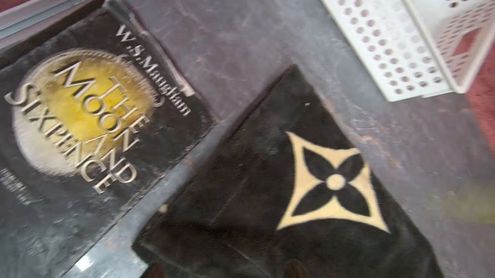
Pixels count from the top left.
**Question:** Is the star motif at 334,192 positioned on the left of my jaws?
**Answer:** no

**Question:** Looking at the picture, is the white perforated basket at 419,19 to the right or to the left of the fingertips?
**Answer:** right

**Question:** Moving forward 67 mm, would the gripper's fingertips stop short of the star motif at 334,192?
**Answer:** yes

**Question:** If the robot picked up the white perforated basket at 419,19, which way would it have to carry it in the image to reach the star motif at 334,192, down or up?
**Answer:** down

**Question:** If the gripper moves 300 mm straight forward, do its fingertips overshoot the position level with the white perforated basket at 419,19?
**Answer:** yes

